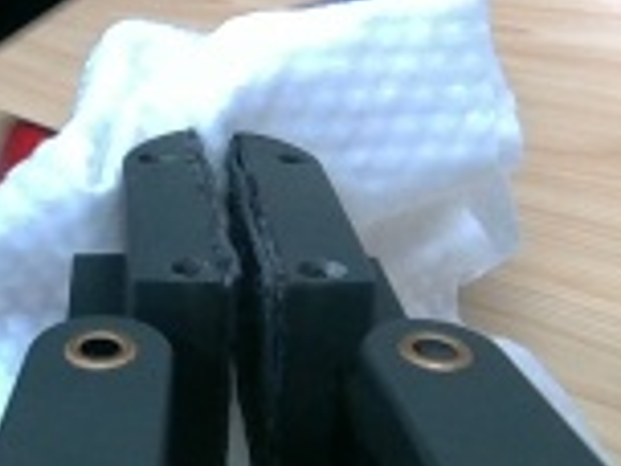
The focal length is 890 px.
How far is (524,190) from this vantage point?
311mm

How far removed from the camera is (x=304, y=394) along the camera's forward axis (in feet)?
0.262

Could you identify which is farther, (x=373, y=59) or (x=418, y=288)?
(x=418, y=288)

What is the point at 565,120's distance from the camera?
33.6 cm

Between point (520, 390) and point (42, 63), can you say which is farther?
point (42, 63)

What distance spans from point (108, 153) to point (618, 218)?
22.0 centimetres

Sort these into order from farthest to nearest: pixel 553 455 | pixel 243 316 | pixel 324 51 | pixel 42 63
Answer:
pixel 42 63
pixel 324 51
pixel 243 316
pixel 553 455

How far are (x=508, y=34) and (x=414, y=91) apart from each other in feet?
0.924

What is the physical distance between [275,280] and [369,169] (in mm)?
50

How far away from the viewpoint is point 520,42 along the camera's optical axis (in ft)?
1.257

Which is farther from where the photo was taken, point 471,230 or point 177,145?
point 471,230

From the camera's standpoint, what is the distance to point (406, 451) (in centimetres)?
6.6

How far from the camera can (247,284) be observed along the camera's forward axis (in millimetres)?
87

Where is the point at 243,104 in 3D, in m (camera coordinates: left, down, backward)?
(0.008, -0.016, -0.109)

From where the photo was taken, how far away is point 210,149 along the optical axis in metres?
0.106

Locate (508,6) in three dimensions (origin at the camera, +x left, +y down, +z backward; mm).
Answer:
(-86, -101, -407)

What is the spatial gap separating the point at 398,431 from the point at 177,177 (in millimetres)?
38

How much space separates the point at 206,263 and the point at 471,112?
6.5cm

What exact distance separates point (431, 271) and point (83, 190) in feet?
0.216

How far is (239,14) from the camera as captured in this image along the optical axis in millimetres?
475

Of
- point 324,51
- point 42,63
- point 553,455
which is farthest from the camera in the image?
point 42,63

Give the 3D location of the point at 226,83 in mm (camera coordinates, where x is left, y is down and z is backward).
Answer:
(10, -18, -108)

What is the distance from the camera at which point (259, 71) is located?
0.110 m
